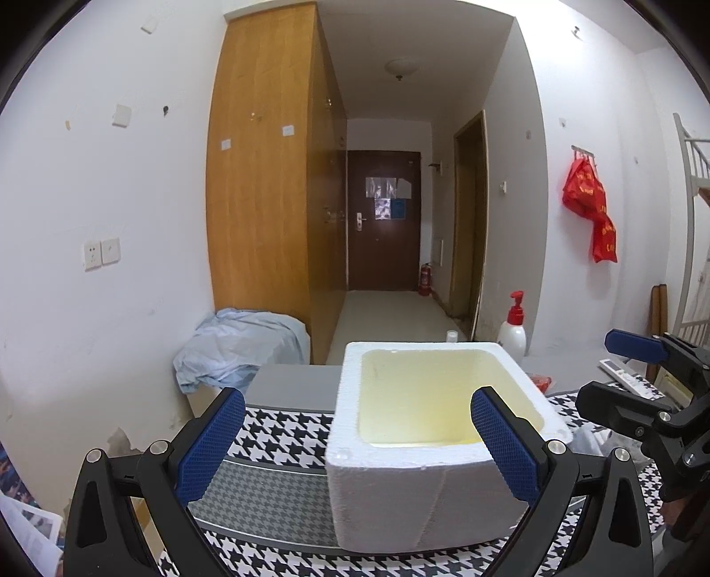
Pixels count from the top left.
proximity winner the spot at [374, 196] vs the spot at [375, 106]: The spot at [375, 106].
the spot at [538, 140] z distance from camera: 3 ft.
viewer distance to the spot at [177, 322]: 4 ft.
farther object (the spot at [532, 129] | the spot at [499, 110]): The spot at [499, 110].
